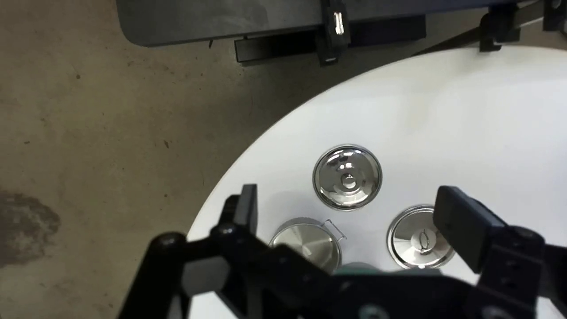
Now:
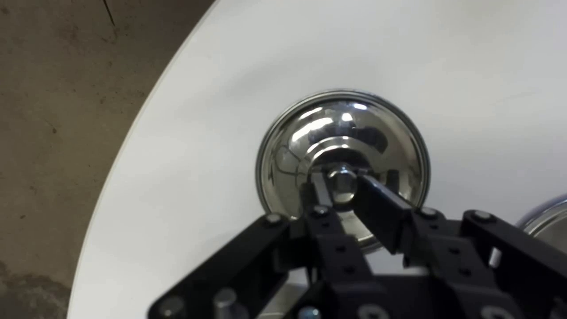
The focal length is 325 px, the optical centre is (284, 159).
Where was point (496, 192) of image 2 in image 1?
[404, 200]
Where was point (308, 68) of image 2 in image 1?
[347, 135]
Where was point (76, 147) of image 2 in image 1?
[100, 98]
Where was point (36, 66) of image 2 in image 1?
[81, 20]
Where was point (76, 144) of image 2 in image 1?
[100, 95]
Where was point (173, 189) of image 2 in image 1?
[275, 169]
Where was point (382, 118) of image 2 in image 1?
[370, 162]
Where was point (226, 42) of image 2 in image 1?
[318, 115]
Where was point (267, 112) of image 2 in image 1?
[326, 147]
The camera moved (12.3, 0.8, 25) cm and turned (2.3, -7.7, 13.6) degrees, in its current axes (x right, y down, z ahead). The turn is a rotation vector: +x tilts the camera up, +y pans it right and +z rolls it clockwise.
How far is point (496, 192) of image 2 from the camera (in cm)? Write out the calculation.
Match in image 1: (404, 200)
Lens distortion: small
With the camera's turn undone = (404, 200) rotated by (-2.3, 7.7, -13.6) degrees = (465, 179)
Disparity in x = 465 − 496 = -31 px
Pixels from centre = 465 − 284 = 181 px
Depth = (focal length × move right − pixels from centre × move ahead) / disparity = (325 × 12.3 − 181 × 25) / (-31) = (3997.5 − 4525) / (-31) = -527.5 / (-31) = 17.0 cm
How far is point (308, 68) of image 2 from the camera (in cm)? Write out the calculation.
Match in image 1: (347, 135)
Lens distortion: small
With the camera's turn undone = (347, 135) rotated by (-2.3, 7.7, -13.6) degrees = (387, 128)
Disparity in x = 387 − 308 = 79 px
Pixels from centre = 387 − 284 = 103 px
Depth = (focal length × move right − pixels from centre × move ahead) / disparity = (325 × 12.3 − 103 × 25) / 79 = (3997.5 − 2575) / 79 = 1422.5 / 79 = 18.0 cm
